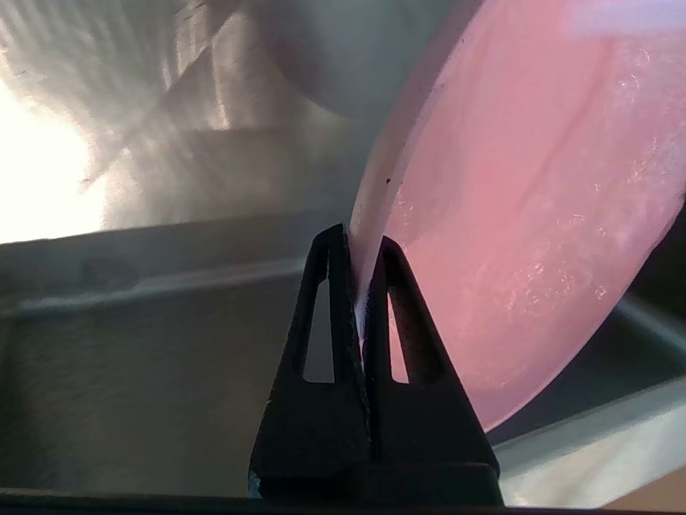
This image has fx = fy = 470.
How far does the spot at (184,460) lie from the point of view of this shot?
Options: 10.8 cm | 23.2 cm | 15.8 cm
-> 23.2 cm
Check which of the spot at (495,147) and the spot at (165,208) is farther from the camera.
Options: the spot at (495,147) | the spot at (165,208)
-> the spot at (165,208)
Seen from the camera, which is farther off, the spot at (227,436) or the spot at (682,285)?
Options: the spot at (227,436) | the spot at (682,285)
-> the spot at (682,285)
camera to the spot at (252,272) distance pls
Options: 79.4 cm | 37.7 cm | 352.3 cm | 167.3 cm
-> 37.7 cm
